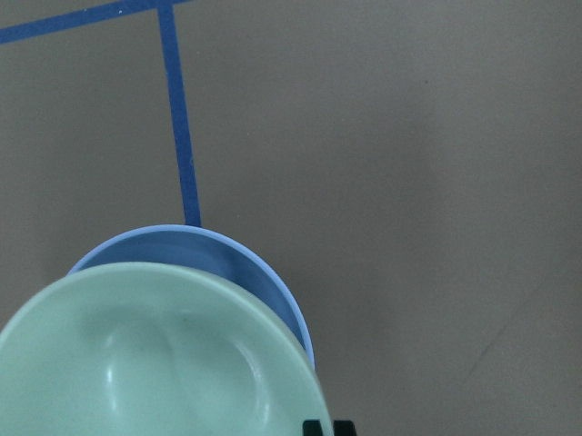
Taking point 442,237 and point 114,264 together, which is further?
point 442,237

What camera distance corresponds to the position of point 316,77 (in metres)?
0.247

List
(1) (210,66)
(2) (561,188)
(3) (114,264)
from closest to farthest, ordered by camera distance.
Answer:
1. (3) (114,264)
2. (2) (561,188)
3. (1) (210,66)

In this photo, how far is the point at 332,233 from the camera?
0.244 metres

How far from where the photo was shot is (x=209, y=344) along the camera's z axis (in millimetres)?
193

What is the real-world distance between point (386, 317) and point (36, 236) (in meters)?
0.223

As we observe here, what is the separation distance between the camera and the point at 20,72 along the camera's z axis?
0.888 ft

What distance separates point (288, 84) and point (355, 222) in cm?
9.1

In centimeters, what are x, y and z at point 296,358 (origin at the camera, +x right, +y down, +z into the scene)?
(0.2, 6.0, 17.8)

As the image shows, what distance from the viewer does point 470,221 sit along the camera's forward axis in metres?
0.235

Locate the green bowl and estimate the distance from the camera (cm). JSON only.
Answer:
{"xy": [154, 362], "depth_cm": 19.4}

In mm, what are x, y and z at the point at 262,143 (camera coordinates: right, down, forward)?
(-17, -44, 250)

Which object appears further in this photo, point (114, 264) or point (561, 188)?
point (561, 188)

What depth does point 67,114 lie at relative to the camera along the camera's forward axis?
266 millimetres

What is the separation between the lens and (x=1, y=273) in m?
0.270

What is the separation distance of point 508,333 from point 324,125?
0.156m

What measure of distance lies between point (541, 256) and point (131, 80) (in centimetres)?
26.2

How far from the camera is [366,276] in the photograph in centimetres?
24.1
